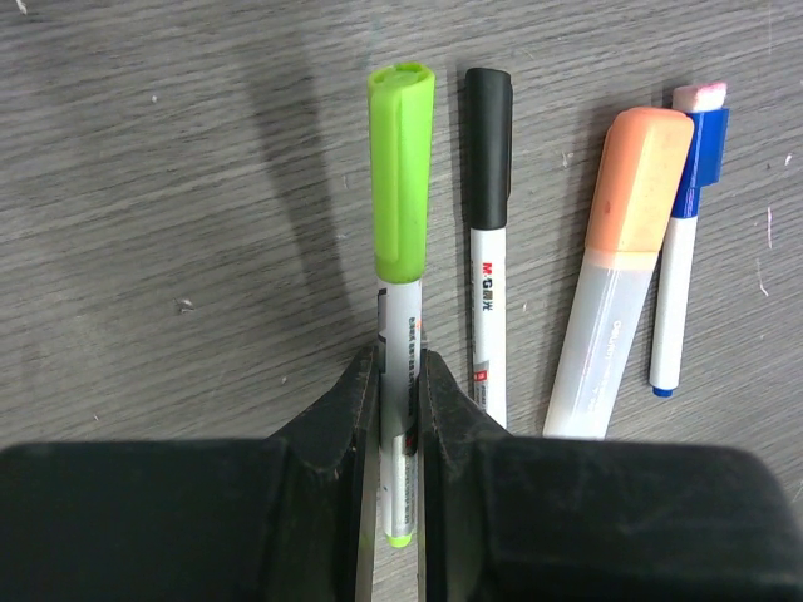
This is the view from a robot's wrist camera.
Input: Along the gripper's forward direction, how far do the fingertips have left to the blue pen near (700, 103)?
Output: 5.3 cm.
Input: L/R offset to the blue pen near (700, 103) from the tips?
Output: Right by 8.9 cm.
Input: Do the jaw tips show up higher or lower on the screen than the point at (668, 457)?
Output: Higher.
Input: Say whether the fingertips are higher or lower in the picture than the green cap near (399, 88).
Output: Lower.
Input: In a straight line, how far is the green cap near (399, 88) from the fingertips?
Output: 8.6 cm.
